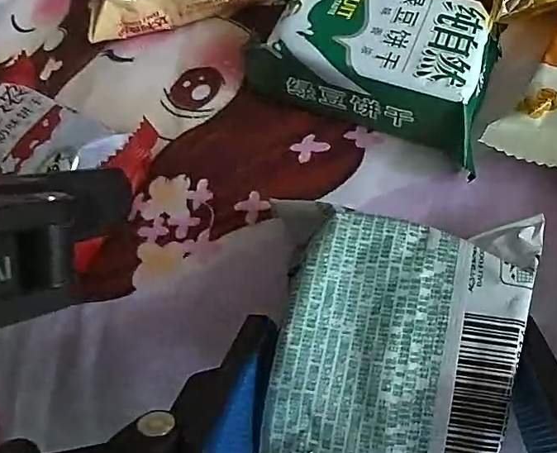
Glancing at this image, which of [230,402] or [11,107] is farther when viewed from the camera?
[11,107]

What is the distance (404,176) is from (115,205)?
8.3cm

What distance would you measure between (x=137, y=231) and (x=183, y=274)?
22 millimetres

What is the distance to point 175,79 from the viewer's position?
172 millimetres

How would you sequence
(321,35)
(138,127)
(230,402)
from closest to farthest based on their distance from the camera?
1. (230,402)
2. (321,35)
3. (138,127)

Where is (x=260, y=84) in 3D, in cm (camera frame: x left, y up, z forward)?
(0.6, 4.4, 15.6)

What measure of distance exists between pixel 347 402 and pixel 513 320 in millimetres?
37

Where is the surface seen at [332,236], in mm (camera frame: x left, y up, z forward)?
(-12, -2, 109)

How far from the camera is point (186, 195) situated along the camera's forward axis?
5.97 inches

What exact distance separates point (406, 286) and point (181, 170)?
8.4cm

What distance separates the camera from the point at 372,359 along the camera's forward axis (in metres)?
0.098

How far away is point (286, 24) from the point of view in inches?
5.46

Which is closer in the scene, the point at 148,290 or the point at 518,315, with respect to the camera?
the point at 518,315

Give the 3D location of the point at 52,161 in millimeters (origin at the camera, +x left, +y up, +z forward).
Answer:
(67, 18, 139)

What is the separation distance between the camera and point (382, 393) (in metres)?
0.095

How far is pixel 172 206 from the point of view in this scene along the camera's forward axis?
151 mm

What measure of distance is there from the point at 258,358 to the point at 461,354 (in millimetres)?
41

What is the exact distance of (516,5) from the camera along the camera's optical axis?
0.129 meters

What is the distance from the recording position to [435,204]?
13.4 cm

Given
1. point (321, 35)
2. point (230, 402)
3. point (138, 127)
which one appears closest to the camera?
point (230, 402)

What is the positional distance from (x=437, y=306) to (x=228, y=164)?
80 millimetres

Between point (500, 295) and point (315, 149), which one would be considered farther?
point (315, 149)

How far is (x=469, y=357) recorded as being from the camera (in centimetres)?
9.2
